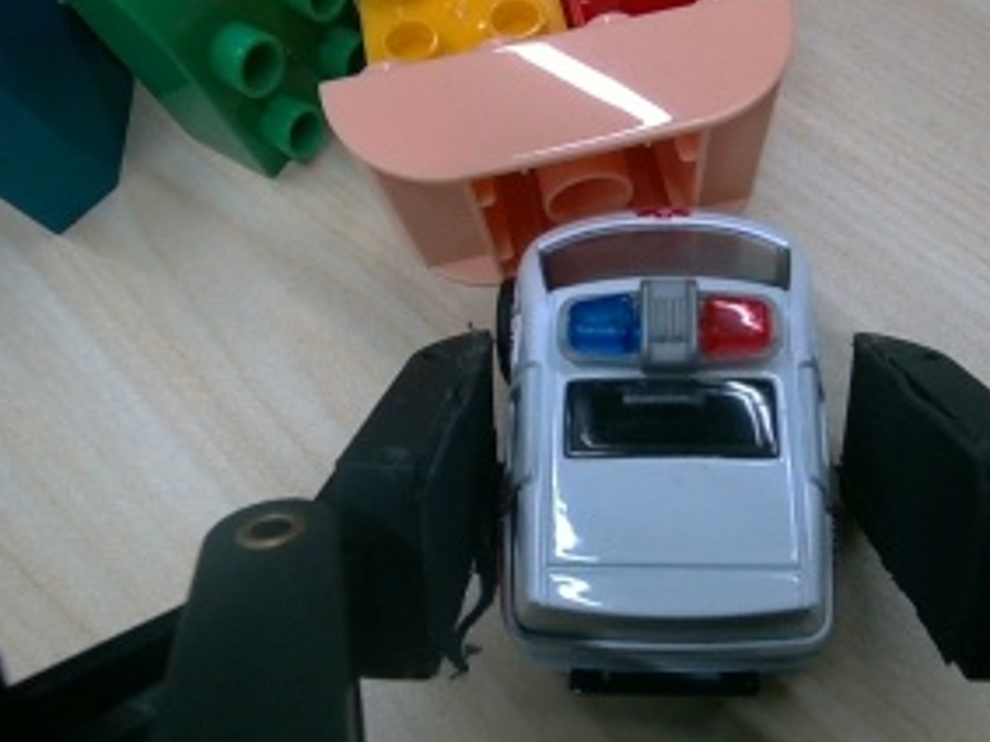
How wide does the toy car at [666, 463] measure?
A: 0.021 m B: 0.033 m
B: 0.033 m
how long the toy car at [666, 463] in real life
A: 0.199 m B: 0.098 m C: 0.048 m
C: 0.048 m
What is the depth value of the toy car at [666, 463]?
A: 0.077 m B: 0.126 m
A: 0.077 m
